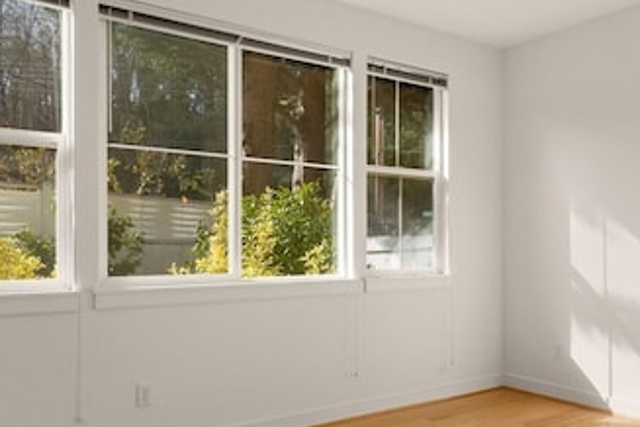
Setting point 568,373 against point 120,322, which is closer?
point 120,322

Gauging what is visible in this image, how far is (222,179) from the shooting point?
4426 mm

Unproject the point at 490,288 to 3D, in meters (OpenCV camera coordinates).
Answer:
(1.37, 0.60, 5.68)

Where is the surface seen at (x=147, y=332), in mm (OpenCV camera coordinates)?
(-898, 623, 4084)

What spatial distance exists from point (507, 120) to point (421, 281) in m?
1.54

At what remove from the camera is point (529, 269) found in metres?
5.50

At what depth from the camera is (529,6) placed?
476 cm

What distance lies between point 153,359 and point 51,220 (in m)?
0.90

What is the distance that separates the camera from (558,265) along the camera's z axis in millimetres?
5247

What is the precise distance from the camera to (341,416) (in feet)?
15.8

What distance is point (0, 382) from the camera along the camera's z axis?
3.65 m

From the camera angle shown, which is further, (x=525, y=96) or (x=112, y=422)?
(x=525, y=96)

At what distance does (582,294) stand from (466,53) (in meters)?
2.06

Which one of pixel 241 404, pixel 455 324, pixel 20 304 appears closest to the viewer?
pixel 20 304

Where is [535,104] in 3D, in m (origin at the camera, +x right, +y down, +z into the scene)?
(1.69, -0.85, 5.43)

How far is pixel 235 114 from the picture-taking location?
4.43 metres

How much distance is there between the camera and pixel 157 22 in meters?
4.12

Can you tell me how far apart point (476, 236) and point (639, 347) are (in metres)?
1.50

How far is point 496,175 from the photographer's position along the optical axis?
5716 mm

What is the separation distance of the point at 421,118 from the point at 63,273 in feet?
8.98

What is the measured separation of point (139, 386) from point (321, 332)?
3.87ft

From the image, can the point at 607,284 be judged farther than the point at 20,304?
Yes

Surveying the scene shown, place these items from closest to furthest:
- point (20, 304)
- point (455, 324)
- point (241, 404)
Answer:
1. point (20, 304)
2. point (241, 404)
3. point (455, 324)
